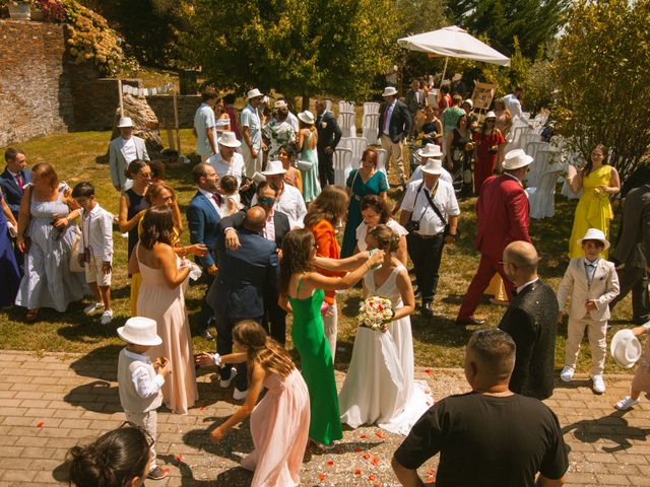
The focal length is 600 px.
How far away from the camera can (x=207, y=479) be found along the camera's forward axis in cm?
497

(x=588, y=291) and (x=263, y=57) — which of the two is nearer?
(x=588, y=291)

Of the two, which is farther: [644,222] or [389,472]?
[644,222]

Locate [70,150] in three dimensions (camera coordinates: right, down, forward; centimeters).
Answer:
(-679, -248, 1599)

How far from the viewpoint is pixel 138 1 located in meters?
24.1

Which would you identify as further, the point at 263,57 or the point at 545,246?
the point at 263,57

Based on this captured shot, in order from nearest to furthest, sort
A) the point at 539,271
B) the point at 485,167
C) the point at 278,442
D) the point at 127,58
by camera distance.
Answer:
the point at 278,442
the point at 539,271
the point at 485,167
the point at 127,58

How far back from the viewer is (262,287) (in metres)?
5.72

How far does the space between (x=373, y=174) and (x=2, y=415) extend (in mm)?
5214

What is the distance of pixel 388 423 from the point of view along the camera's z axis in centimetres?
572

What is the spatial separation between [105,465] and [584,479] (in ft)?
13.5

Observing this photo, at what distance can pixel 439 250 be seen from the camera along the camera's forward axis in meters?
7.80

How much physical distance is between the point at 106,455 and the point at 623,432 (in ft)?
16.3

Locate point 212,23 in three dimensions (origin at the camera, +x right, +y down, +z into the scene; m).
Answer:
(-2.70, -5.30, 14.43)

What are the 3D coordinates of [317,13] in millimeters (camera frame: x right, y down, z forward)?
(-181, -5454, 14203)

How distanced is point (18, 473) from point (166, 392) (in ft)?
4.63

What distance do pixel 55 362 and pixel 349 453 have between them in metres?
3.61

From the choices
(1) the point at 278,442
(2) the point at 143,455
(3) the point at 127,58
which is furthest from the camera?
(3) the point at 127,58

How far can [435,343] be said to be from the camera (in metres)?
7.36

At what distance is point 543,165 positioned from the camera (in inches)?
476

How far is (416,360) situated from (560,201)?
7.75 metres

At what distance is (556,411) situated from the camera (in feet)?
20.0

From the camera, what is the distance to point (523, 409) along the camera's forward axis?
9.75 feet
